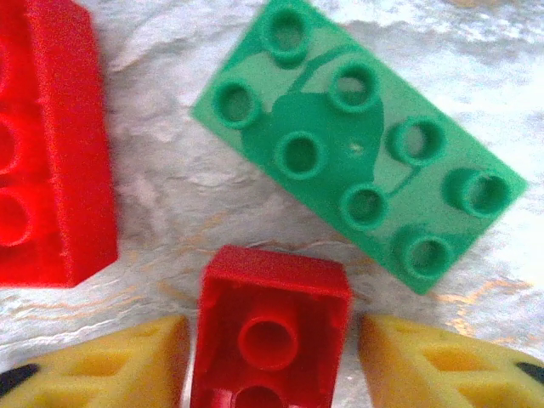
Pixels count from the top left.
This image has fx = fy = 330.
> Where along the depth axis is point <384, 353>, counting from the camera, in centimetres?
roughly 7.4 cm
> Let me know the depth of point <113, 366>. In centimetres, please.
roughly 7.3 cm
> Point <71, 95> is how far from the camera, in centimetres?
roughly 7.4 cm
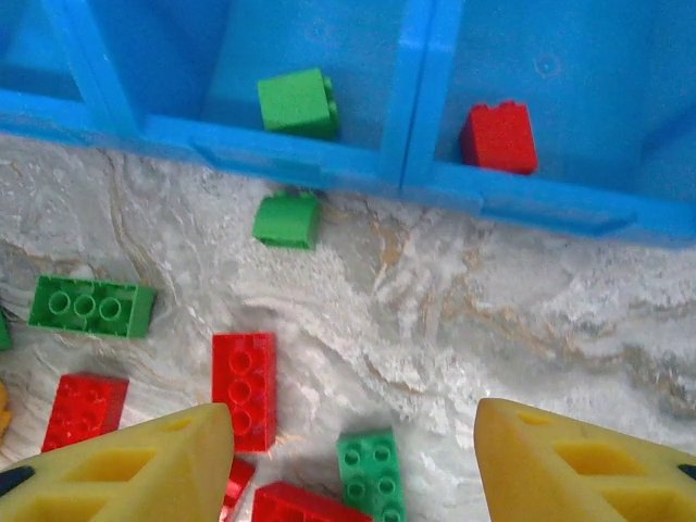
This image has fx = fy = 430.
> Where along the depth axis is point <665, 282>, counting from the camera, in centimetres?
roughly 24.7 cm
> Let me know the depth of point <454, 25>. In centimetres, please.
roughly 16.0 cm
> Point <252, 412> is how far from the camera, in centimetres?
roughly 23.1 cm
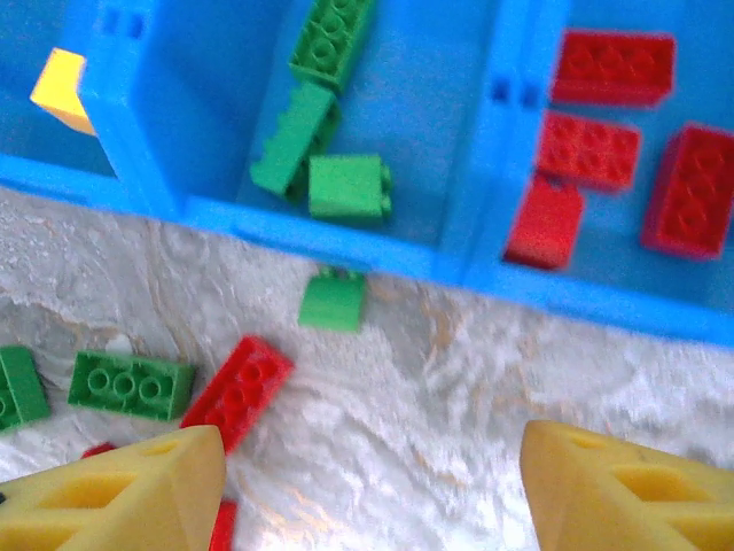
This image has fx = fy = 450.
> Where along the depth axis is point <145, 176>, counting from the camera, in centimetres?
roughly 20.2 cm
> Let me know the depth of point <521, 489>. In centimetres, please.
roughly 24.8 cm
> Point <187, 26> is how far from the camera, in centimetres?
roughly 19.5 cm
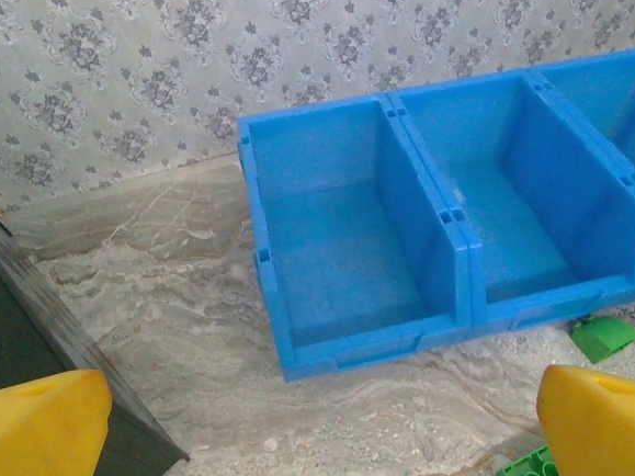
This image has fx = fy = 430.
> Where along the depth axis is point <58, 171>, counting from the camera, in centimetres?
roughly 52.4 cm
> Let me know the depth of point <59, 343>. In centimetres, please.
roughly 22.1 cm
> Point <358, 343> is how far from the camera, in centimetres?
roughly 33.1 cm
